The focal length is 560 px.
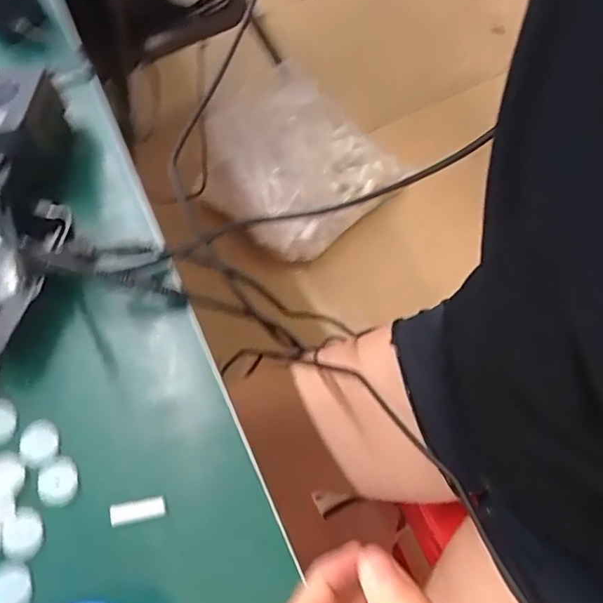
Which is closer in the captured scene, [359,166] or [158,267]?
[158,267]

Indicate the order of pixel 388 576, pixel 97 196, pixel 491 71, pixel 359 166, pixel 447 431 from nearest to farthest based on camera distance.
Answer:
pixel 388 576 < pixel 97 196 < pixel 447 431 < pixel 359 166 < pixel 491 71

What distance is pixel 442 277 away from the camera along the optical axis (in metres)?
1.212

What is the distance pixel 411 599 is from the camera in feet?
0.632

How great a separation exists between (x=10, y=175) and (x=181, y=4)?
734mm

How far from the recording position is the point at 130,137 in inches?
39.48

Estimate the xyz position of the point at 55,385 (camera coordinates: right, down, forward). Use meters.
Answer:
(-0.155, 0.053, 0.354)

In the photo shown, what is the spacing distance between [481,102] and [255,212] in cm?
62.0

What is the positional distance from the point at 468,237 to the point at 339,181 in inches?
12.33

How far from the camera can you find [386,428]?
1.796 feet

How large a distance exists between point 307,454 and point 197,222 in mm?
645

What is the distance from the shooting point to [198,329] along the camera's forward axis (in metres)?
0.369

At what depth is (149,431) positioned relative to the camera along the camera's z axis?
0.360 meters

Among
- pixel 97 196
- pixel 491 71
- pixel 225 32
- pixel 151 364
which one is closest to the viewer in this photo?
pixel 151 364

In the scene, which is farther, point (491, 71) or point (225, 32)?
point (491, 71)

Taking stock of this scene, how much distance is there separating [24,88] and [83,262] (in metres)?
0.140

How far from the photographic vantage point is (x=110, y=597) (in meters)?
0.316

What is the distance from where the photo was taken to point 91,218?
1.273ft

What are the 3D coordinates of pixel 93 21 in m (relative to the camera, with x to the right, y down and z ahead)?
(-0.481, -0.649, 1.276)

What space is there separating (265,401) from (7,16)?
0.425 m

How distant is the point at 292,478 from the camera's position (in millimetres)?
565

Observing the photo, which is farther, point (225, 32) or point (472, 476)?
point (225, 32)

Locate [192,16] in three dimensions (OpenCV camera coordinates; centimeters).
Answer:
(-19.7, -51.7, 100.3)
